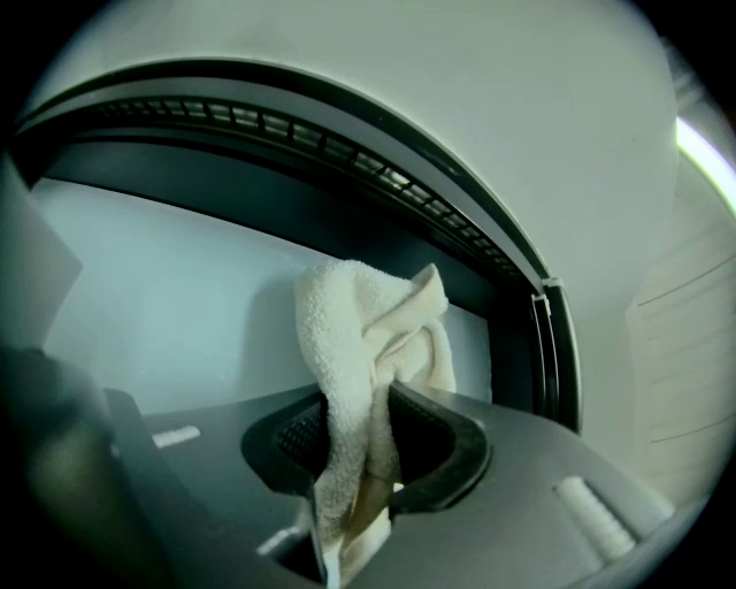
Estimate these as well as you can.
> So how far away from us is the spot at (x=328, y=358) in this picture, in centimeters?
About 8.1 cm
> Report the depth value at the spot at (x=366, y=413). Report lengths in centimeters.
About 7.9 cm
> How far is the spot at (x=383, y=399) to the cloth at pixel (x=368, y=335), in centimeters?
About 3.9 cm
> Range to the cloth at pixel (x=368, y=335), in centimeters?
About 10.0 cm
> Tell me the distance between the spot at (x=255, y=154) and the spot at (x=251, y=347). Report lengths in centimeters.
About 10.8 cm
> How far into the scene is the spot at (x=383, y=399), counting from the camera, in centimeters?
About 9.1 cm
